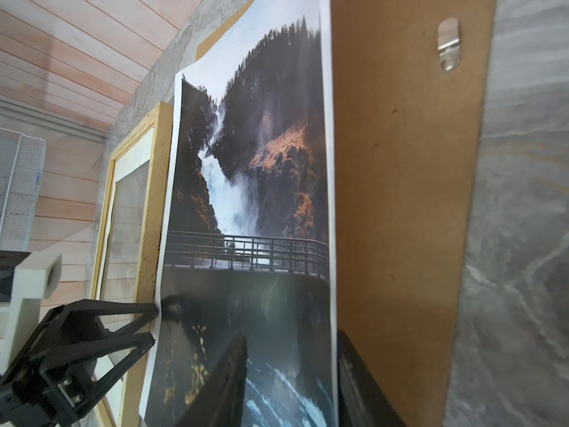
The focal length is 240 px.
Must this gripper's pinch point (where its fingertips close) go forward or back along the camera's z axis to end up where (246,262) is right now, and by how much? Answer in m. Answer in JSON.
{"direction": "forward", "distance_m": 0.079}

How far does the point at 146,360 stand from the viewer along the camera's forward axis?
0.288 meters

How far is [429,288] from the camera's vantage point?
0.100 metres

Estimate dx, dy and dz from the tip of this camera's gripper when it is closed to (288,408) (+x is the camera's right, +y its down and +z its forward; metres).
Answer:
(0.003, 0.059, 0.048)

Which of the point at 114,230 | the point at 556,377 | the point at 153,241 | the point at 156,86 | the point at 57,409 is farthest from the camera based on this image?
the point at 114,230

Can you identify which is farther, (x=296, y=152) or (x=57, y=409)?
(x=57, y=409)

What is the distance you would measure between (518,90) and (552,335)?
0.081 meters

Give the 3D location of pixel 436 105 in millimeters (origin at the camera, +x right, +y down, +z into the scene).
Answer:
(68, -45, 105)

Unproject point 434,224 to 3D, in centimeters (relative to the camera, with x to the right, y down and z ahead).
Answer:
(6.4, 0.4, 10.1)

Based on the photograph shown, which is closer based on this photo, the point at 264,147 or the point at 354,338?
the point at 354,338

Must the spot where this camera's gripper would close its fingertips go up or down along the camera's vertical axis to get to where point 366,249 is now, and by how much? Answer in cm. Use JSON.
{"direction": "up", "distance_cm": 3.2}

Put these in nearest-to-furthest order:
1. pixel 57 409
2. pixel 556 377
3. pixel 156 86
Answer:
pixel 556 377 → pixel 57 409 → pixel 156 86

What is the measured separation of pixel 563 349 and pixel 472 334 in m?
0.023

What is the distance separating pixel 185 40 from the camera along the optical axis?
35.1 centimetres

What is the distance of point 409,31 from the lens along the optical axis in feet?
0.385

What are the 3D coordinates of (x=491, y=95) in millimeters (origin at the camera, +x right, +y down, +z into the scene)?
(82, -44, 93)

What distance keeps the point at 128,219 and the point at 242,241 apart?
374mm

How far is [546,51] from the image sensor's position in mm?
84

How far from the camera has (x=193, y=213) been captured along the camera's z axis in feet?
0.796

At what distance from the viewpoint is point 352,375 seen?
0.070 meters

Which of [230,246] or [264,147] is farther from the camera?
[230,246]

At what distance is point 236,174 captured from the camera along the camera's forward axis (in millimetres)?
189

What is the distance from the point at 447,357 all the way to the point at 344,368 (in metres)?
0.050

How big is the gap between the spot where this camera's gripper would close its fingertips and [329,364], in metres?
0.043

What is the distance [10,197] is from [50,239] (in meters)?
0.178

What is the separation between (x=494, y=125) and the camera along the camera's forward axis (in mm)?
91

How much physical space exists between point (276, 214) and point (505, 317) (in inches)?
4.56
